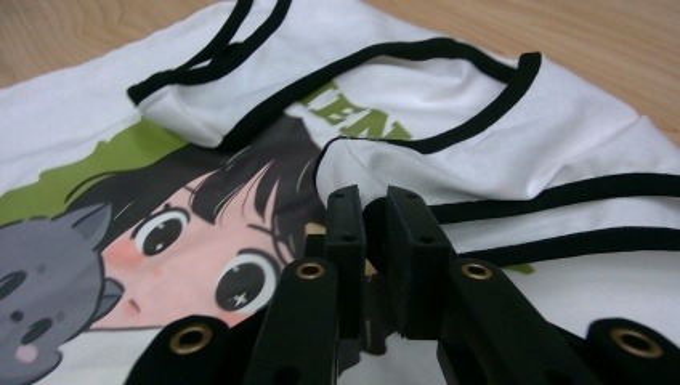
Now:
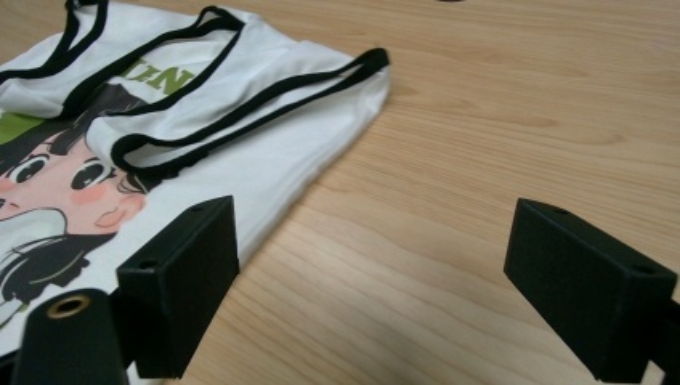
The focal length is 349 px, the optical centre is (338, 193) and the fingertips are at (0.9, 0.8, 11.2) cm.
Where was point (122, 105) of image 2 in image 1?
[298, 155]
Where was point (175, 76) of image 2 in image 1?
[383, 129]
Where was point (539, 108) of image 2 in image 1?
out of view
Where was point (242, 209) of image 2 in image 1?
out of view
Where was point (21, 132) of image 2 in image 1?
[161, 155]
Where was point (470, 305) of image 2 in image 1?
out of view
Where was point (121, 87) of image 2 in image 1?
[301, 124]
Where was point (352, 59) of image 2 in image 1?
out of view
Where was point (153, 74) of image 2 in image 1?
[346, 113]
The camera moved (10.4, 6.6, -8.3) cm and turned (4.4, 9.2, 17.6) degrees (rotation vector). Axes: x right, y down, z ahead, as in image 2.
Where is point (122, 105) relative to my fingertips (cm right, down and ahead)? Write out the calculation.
Match in image 1: (298, 155)
Lens distortion: small
With the camera's turn undone = (298, 155) rotated by (-4.4, -9.2, -17.6) degrees = (235, 204)
Shift in x = 235 − 122 = 113 px
Pixels from centre = 235 − 338 = -103 px
Depth = (focal length × move right − pixels from centre × move ahead) / shift = (349 × 10.4 − (-103) × (-8.3)) / 113 = (3629.6 − 854.9) / 113 = 2774.7 / 113 = 24.6 cm
Right of the camera ≈ -15.4 cm
Down from the camera ≈ -6.3 cm
Offset = (right, down, depth) − fingertips = (-15.4, -6.3, 24.6) − (0.9, 0.8, 11.2) = (-16.3, -7.1, 13.4) cm
If I closed now, would that point be between the fingertips? no
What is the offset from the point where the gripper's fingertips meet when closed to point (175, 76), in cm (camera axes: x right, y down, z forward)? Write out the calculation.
Match in image 1: (383, 129)
Lens distortion: small
With the camera's turn undone = (383, 129) rotated by (-4.4, -9.2, -17.6) degrees = (310, 154)
Shift in x = 310 − 175 = 135 px
Pixels from centre = 310 − 338 = -28 px
Depth = (focal length × move right − pixels from centre × move ahead) / shift = (349 × 10.4 − (-28) × (-8.3)) / 135 = (3629.6 − 232.4) / 135 = 3397.2 / 135 = 25.2 cm
Right of the camera = (x − centre x) × depth / focal length = (175 − 338) × 25.2 / 349 = -11.8 cm
Down from the camera = (y − centre y) × depth / focal length = (76 − 193) × 25.2 / 349 = -8.4 cm
Offset = (right, down, depth) − fingertips = (-11.8, -8.4, 25.2) − (0.9, 0.8, 11.2) = (-12.7, -9.2, 14.0) cm
If I closed now, would that point be between the fingertips? no
